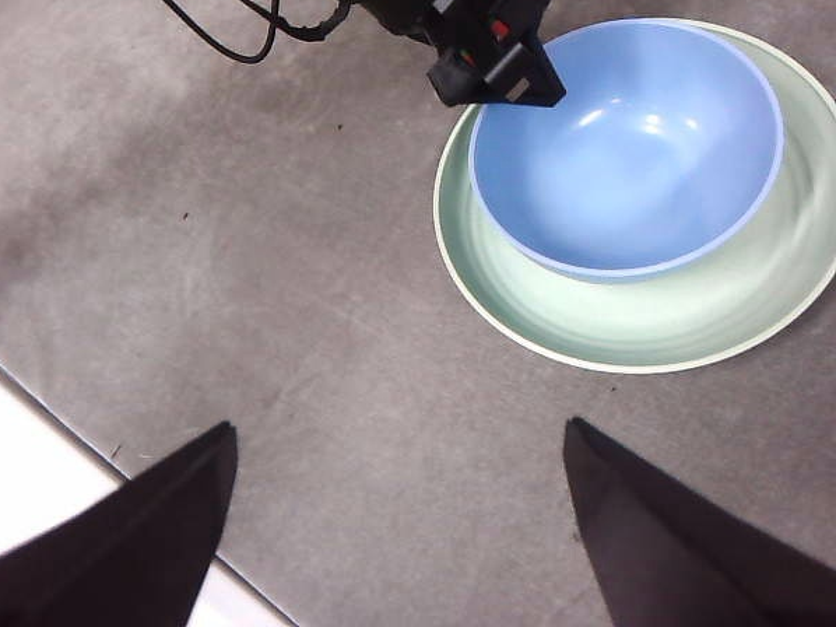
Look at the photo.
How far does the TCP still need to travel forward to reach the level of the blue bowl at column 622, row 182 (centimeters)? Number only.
24.0

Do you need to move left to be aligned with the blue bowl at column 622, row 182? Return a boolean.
false

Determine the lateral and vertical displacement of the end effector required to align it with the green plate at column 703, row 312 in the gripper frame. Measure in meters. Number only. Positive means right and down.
+0.146, +0.049

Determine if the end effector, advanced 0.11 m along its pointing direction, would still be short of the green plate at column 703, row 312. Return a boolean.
true

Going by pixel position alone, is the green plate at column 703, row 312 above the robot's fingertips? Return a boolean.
true

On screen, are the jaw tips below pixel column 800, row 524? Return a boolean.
false

